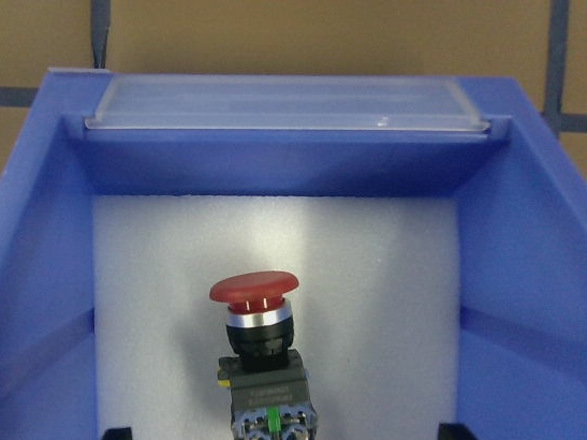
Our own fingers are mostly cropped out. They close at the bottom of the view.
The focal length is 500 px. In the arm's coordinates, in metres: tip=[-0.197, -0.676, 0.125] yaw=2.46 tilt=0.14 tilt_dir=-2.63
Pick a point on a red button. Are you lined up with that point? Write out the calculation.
Red button: at (254, 292)
Spot straight below the gripper: (269, 399)
Offset right in the picture ≈ -0.005 m
Offset up in the picture ≈ 0.045 m
Picture right, in the arm's axes = (cos(yaw), sin(yaw)) = (cos(2.46), sin(2.46)) = (-0.777, 0.630)
Picture up, in the arm's axes = (-sin(yaw), cos(yaw)) = (-0.630, -0.777)
Move = offset right * picture right + offset up * picture up = -0.005 * (-0.777, 0.630) + 0.045 * (-0.630, -0.777) = (-0.024, -0.038) m
Target = tip + move = (-0.197, -0.676) + (-0.024, -0.038) = (-0.221, -0.714) m
Distance to move = sqrt((-0.024)^2 + (-0.038)^2) = 0.045 m
Lined up (within 0.02 m)? 0.045 >= 0.02, so no
